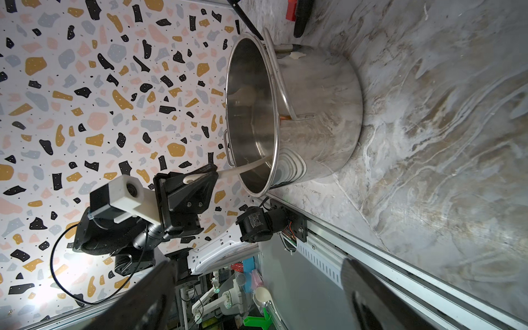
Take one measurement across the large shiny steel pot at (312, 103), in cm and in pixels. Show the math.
Actual span ≈ 29.2 cm
Opposite edges: (226, 111), (362, 117)
Span in pixels = √((362 − 226)² + (117 − 111)²) = 136 px
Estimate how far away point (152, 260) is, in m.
0.354
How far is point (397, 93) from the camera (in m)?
0.253
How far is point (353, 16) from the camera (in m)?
0.296
